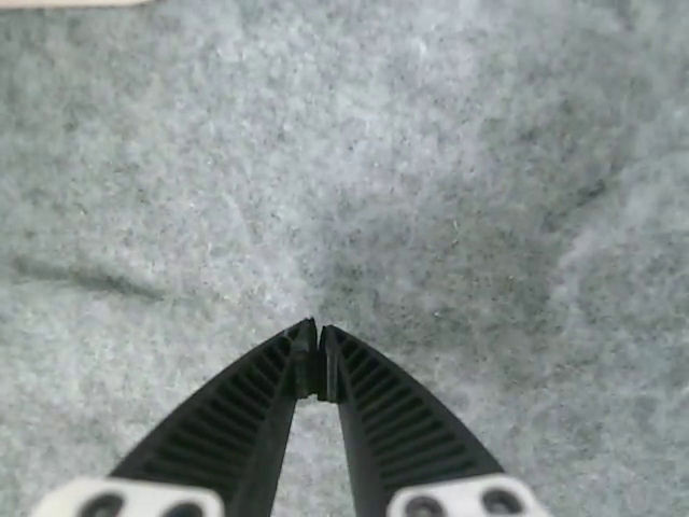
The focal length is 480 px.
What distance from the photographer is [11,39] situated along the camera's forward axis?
0.120 meters

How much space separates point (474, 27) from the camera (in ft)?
0.390

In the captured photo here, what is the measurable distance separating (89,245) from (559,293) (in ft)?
0.401

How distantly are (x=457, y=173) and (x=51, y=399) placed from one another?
12.4 cm

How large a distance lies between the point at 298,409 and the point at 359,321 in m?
0.029

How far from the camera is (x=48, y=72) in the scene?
0.397 feet

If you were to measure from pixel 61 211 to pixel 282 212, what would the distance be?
5.7cm

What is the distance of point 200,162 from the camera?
0.124 meters

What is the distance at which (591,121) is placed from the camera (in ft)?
0.396

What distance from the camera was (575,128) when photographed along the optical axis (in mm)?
121

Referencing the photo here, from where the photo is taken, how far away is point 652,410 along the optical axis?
5.14 inches

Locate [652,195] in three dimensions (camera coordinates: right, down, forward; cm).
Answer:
(7.5, -1.6, 12.3)

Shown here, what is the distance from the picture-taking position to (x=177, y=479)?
0.074m

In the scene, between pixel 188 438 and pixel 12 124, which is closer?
pixel 188 438

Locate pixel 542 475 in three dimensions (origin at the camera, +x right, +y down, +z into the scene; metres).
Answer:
(0.051, 0.059, 0.134)

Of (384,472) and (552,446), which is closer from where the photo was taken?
(384,472)

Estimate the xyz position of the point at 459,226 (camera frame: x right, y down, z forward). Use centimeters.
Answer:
(2.7, -0.8, 12.5)

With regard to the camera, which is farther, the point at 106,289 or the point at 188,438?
the point at 106,289

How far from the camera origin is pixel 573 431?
0.431 feet

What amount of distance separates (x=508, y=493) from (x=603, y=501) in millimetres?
83

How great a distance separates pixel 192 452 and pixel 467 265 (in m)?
0.078
